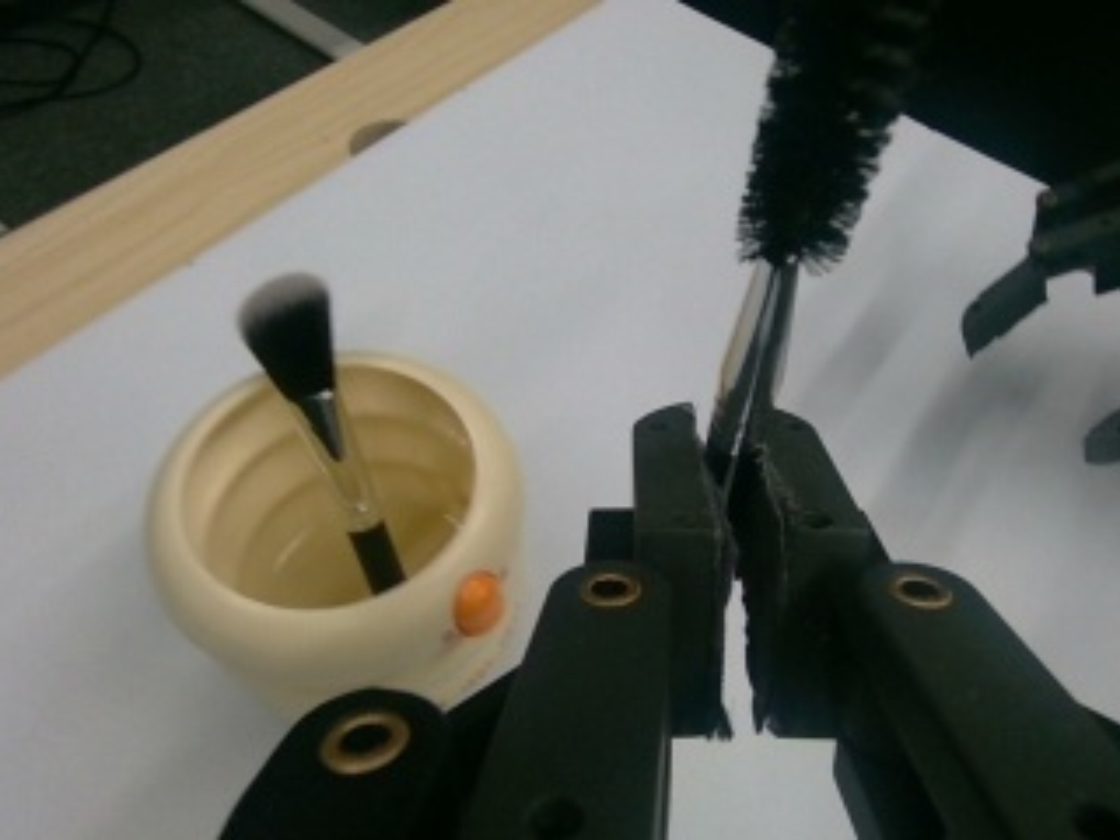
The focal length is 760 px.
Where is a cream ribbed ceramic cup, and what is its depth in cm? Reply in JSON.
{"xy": [246, 477], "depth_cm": 24.8}
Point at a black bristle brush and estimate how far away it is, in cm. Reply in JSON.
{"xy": [848, 43], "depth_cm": 7.5}
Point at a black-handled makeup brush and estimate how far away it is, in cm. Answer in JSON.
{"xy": [288, 306], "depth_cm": 20.8}
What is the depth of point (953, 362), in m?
0.414
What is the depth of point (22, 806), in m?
0.239
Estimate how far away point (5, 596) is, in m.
0.273
